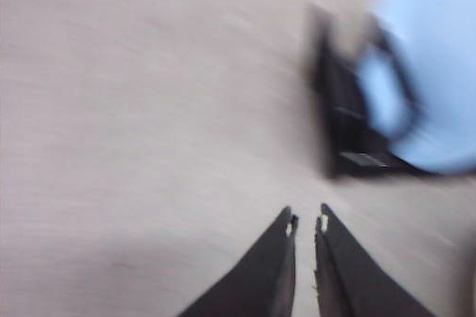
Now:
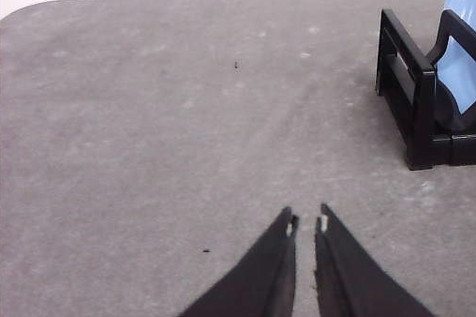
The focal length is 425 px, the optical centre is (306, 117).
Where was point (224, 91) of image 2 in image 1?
[153, 65]
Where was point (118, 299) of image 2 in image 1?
[36, 315]
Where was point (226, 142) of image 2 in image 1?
[150, 134]
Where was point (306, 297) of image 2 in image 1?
out of view
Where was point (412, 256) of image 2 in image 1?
hidden
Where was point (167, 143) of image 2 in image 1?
[87, 130]
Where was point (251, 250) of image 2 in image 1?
on the gripper
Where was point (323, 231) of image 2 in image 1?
on the gripper
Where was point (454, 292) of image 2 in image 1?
out of view
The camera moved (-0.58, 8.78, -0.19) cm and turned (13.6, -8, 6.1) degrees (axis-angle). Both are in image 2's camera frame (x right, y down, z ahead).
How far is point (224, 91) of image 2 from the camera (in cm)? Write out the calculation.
In image 1: (153, 65)
Lens distortion: small
Corrected for the turn = (153, 65) rotated by (-13.6, 8, -6.1) degrees = (218, 179)
Disparity in y = 179 - 91 = 88 px
Pixels from centre = 179 - 117 = 62 px
Depth = (focal length * move down - pixels from centre * move ahead) / disparity = (425 * 8.78 - 62 * (-0.19)) / 88 = (3731.5 - (-11.78)) / 88 = 3743.28 / 88 = 42.5 cm
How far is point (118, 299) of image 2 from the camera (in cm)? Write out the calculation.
In image 1: (36, 315)
Lens distortion: small
Corrected for the turn = (36, 315) rotated by (-13.6, 8, -6.1) degrees = (107, 462)
Disparity in y = 462 - 299 = 163 px
Pixels from centre = 462 - 117 = 345 px
Depth = (focal length * move down - pixels from centre * move ahead) / disparity = (425 * 8.78 - 345 * (-0.19)) / 163 = (3731.5 - (-65.55)) / 163 = 3797.05 / 163 = 23.3 cm
